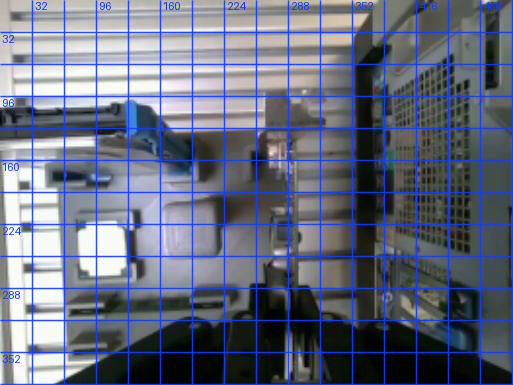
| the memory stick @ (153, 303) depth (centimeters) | 29.0 |
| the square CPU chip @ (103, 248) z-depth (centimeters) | 28.3 |
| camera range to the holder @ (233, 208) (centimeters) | 30.2 |
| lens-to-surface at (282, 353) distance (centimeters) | 12.5 |
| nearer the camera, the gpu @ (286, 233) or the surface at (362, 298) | gpu @ (286, 233) |
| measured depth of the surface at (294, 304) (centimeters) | 13.0 |
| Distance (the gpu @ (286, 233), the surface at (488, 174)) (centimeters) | 10.4 |
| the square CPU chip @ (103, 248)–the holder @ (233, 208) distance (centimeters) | 12.3 |
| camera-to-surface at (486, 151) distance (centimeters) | 15.3 |
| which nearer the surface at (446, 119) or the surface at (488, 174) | surface at (488, 174) |
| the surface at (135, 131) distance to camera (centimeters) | 14.1 |
